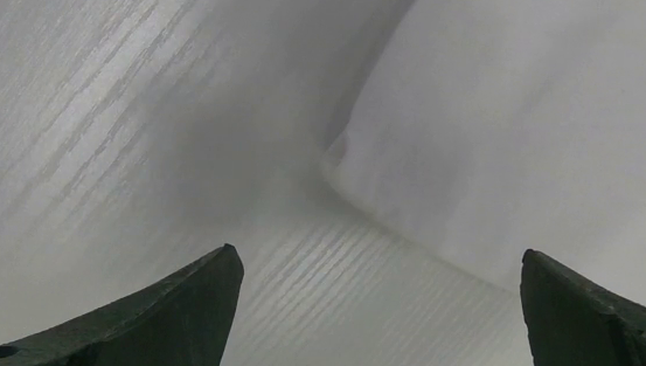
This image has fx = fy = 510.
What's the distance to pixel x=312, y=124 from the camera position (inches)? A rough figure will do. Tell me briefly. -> About 7 in.
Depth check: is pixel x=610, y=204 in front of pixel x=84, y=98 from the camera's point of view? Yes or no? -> No.
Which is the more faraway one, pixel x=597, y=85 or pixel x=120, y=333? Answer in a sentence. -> Pixel x=597, y=85, it's more distant.
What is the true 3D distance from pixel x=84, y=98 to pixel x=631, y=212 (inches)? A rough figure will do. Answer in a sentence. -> I'd say 8 in.
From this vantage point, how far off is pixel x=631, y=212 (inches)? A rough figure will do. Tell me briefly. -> 8 in.
